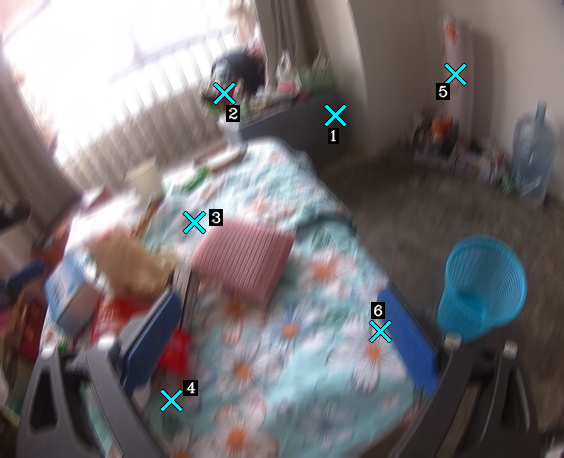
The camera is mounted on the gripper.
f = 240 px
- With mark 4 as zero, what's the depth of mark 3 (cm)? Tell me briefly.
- Roughly 19.6 cm.
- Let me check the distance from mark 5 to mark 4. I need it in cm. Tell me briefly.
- 152.4 cm or so.
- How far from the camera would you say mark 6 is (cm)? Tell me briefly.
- The camera is 20.0 cm from mark 6.
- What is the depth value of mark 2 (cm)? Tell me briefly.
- About 108.5 cm.
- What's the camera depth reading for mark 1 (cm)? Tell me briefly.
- Its depth is about 119.9 cm.
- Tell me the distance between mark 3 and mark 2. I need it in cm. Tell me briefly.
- I get 98.7 cm.
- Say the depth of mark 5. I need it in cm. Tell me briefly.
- I'd estimate 81.1 cm.
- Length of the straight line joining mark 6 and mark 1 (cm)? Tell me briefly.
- Approximately 124.5 cm.
